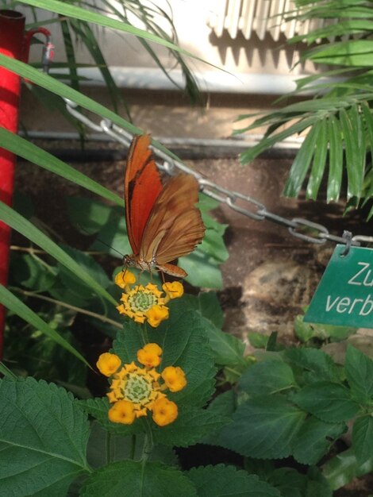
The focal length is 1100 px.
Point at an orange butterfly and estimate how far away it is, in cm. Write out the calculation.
Location: (159, 213)
Edge pixels: (142, 135), (172, 275)
Span in pixels = sqrt((172 - 142)^2 + (275 - 135)^2) = 143 px
Real span ≈ 4.8 cm
Distance from the camera = focal length * real span / span in pixels = 1100 * 4.8 / 143 = 36.9 cm
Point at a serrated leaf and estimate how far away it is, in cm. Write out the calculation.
Location: (177, 352)
Edge pixels: (128, 320), (214, 382)
Span in pixels = sqrt((214 - 128)^2 + (382 - 320)^2) = 106 px
Real span ≈ 3.8 cm
Distance from the camera = focal length * real span / span in pixels = 1100 * 3.8 / 106 = 39.4 cm
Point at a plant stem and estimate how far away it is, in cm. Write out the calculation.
Location: (70, 307)
Edge pixels: (12, 287), (122, 326)
Span in pixels = sqrt((122 - 12)^2 + (326 - 287)^2) = 117 px
Real span ≈ 6.3 cm
Distance from the camera = focal length * real span / span in pixels = 1100 * 6.3 / 117 = 59.2 cm
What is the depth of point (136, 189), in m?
0.363
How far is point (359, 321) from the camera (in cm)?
48.8
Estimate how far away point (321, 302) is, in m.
0.478
